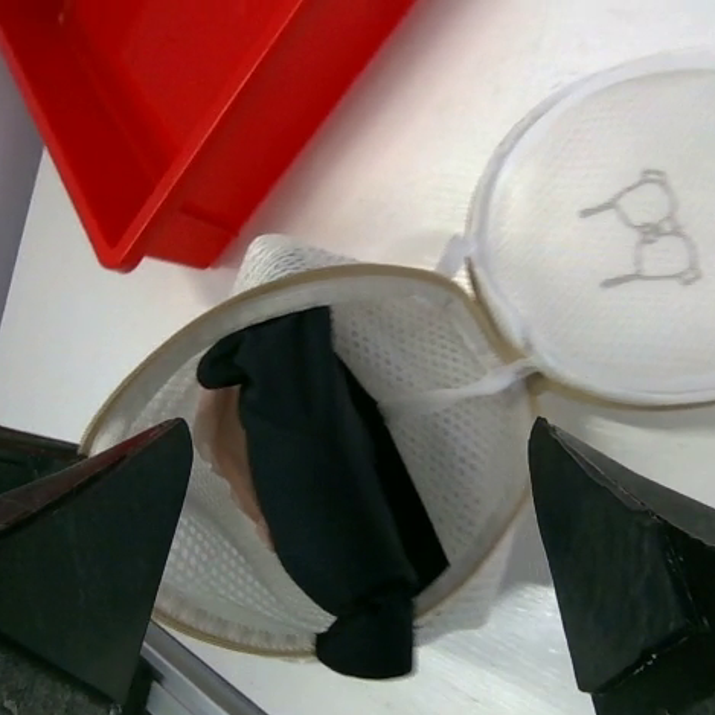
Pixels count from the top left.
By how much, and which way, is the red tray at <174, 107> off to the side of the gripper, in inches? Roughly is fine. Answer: Left by 6 in
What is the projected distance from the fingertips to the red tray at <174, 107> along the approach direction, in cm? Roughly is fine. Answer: Approximately 39 cm
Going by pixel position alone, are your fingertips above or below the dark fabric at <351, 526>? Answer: Above
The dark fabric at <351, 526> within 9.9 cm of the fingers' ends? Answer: Yes
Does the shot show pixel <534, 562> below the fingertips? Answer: Yes
